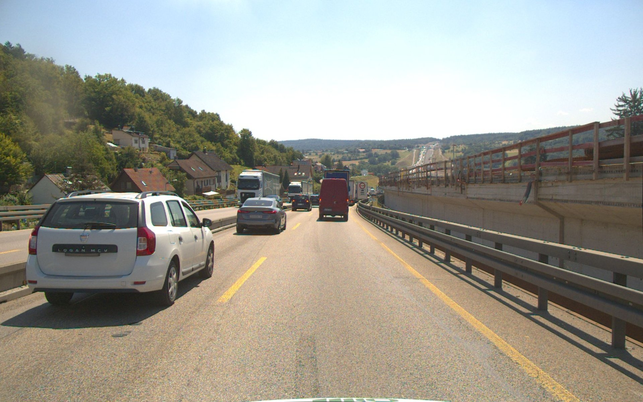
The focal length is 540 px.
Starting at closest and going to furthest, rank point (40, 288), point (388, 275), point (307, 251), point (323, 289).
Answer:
point (40, 288) < point (323, 289) < point (388, 275) < point (307, 251)

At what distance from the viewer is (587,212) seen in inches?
739

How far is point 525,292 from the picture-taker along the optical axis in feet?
32.9

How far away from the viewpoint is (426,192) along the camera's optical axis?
143 feet

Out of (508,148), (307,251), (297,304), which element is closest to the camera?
(297,304)

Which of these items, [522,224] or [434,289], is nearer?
[434,289]

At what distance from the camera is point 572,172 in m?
18.2

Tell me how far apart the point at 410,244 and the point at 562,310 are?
10132mm

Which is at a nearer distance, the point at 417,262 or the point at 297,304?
the point at 297,304

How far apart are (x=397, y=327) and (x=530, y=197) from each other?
1738 centimetres

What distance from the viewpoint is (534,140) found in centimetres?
2151

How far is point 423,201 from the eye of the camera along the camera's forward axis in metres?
50.8

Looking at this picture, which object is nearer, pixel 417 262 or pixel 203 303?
pixel 203 303

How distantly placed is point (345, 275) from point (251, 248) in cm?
582

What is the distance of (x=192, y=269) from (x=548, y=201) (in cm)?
1583

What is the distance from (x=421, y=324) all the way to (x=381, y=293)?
2.08 metres

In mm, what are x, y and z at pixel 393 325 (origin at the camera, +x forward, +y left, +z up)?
(6666, -819, -1498)

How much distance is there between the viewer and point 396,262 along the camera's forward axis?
1322 centimetres

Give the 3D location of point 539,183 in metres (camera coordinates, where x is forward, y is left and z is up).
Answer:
(21.09, -8.28, 0.52)

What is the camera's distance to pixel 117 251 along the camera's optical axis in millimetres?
6175

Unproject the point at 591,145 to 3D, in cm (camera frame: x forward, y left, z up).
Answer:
(1707, -835, 157)

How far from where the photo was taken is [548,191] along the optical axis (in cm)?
2037

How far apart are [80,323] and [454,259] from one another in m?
10.8
